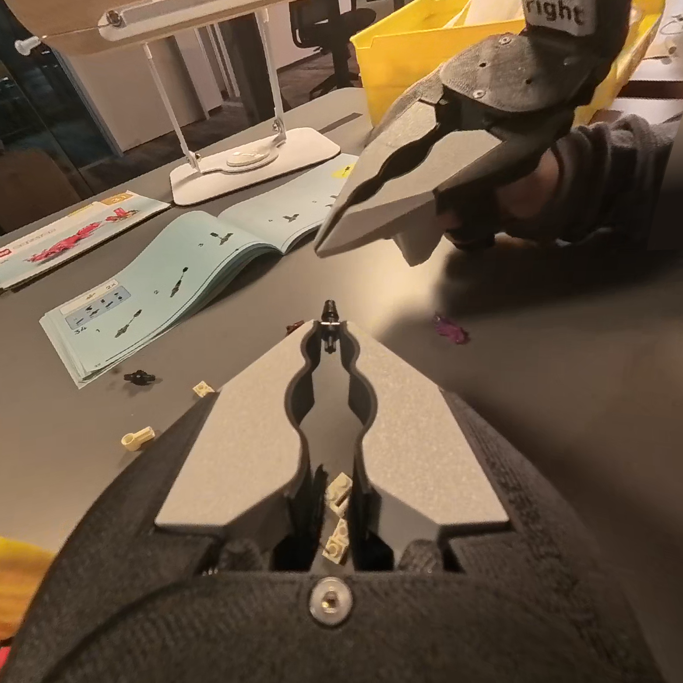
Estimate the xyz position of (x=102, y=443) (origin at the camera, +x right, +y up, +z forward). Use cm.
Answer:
(-14.5, -6.2, 20.8)

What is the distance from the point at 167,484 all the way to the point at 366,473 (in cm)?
4.0

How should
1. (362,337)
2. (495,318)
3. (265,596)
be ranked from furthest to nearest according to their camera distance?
(495,318)
(362,337)
(265,596)

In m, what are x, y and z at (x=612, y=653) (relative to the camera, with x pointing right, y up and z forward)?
(0.037, -0.043, 0.047)

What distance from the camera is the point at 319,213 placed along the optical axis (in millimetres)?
363

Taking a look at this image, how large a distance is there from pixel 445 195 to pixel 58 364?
0.30 metres

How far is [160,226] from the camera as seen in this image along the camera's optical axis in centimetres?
41.4

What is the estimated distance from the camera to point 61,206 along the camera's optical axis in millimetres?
2295

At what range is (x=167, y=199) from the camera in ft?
1.54

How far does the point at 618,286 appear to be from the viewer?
0.23 m

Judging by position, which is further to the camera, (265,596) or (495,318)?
(495,318)

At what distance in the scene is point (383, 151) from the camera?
0.20 meters

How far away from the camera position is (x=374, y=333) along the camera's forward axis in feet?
0.78

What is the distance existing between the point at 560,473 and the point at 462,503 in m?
0.12

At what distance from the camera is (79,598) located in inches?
2.00

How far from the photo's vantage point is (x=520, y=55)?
0.19m

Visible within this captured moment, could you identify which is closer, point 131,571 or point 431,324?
point 131,571

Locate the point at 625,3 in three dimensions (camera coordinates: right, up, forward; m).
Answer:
(0.130, 0.154, 0.173)

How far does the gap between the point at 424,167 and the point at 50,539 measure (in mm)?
267

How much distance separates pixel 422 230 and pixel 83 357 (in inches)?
10.30

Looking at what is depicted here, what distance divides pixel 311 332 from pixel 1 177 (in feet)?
9.51

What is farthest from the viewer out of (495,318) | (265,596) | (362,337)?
(495,318)
